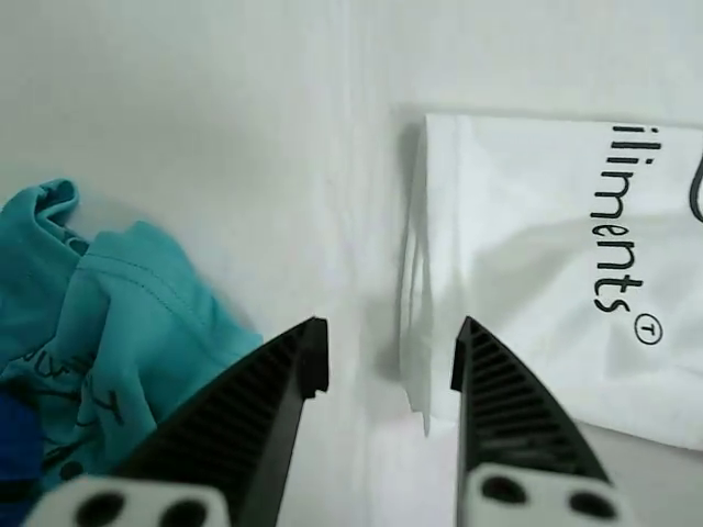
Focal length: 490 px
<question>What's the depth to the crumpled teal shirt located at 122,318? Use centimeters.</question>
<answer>18.6</answer>
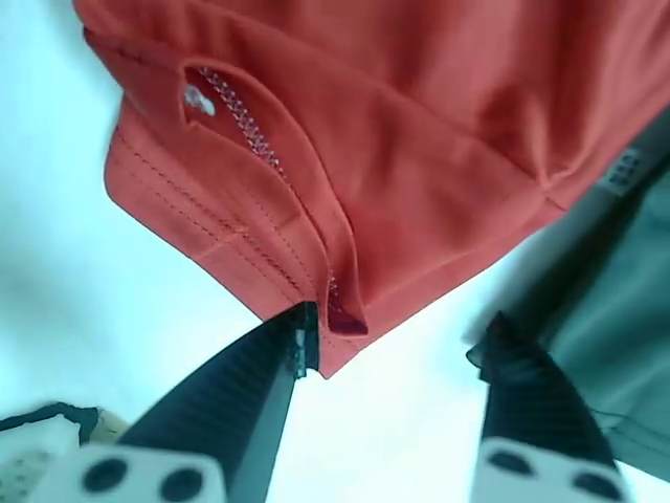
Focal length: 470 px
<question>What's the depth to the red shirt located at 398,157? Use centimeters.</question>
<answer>14.3</answer>
